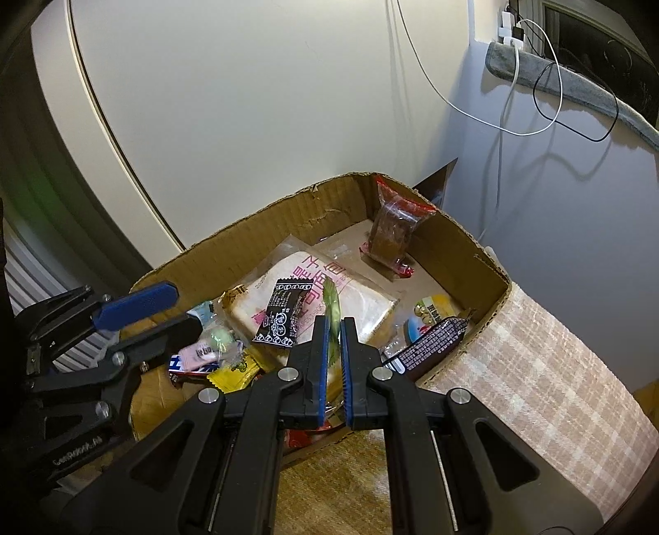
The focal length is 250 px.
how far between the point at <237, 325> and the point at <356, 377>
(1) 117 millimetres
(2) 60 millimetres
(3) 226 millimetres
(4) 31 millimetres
(1) 117 millimetres

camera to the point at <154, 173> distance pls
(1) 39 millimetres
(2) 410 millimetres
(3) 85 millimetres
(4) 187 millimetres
(4) 187 millimetres

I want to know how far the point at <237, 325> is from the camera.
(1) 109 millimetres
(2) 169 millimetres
(2) 169 millimetres

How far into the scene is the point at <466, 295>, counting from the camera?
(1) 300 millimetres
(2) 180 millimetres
(2) 180 millimetres

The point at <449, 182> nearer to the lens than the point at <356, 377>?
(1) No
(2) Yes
(1) No

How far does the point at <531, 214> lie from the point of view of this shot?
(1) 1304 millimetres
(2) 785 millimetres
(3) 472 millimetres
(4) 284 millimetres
(3) 472 millimetres

